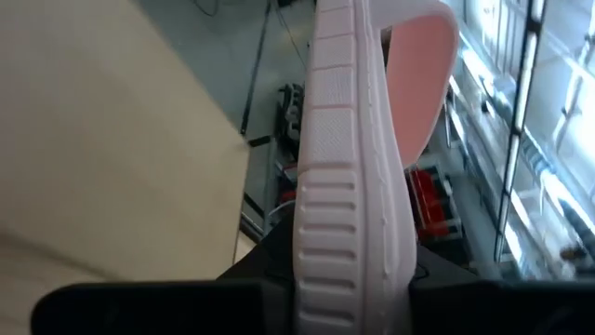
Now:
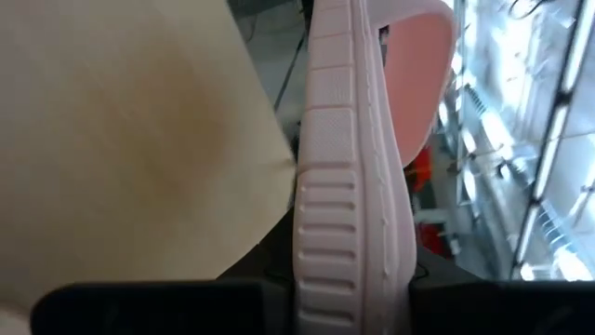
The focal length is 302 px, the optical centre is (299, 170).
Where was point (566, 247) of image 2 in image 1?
[550, 170]
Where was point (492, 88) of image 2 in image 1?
[471, 23]
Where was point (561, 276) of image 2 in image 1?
[547, 198]
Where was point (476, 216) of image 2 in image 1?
[467, 154]
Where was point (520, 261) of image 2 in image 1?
[509, 190]
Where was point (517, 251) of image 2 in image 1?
[506, 181]
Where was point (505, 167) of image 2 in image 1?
[489, 101]
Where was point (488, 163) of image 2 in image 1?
[473, 99]
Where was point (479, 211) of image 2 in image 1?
[468, 149]
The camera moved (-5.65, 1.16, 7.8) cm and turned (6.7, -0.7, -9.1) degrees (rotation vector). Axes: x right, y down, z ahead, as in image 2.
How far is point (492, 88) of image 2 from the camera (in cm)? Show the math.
Same point in image 1: (471, 23)
Lens distortion: small
Corrected for the turn = (471, 23) rotated by (-6.7, 0.7, 9.1) degrees = (486, 91)
Shift in x = 486 - 492 = -6 px, too small to triangulate
Estimated depth ≈ 447.6 cm
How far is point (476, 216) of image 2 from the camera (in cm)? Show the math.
Same point in image 1: (467, 154)
Lens distortion: small
Corrected for the turn = (467, 154) rotated by (-6.7, 0.7, 9.1) degrees = (470, 217)
Shift in x = 470 - 476 = -6 px, too small to triangulate
Estimated depth ≈ 459.1 cm
